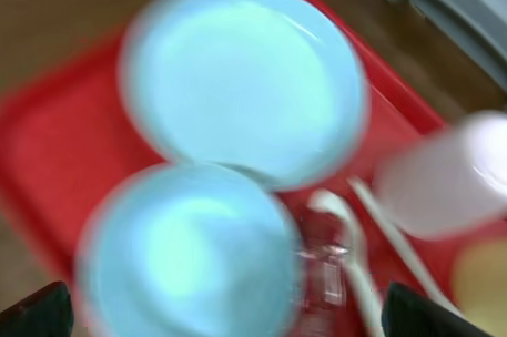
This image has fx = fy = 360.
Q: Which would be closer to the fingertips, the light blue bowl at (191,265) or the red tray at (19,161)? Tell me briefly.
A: The light blue bowl is the nearer one.
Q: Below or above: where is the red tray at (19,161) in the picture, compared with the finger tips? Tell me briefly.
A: In the picture, the red tray at (19,161) is above the finger tips.
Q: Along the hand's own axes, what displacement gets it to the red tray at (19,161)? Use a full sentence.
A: The gripper should go 0.147 m to the left, 0.030 m down and 0.156 m forward.
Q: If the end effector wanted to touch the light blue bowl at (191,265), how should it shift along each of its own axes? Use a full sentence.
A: Move the gripper 0.026 m to the left, 0.089 m down and 0.118 m forward.
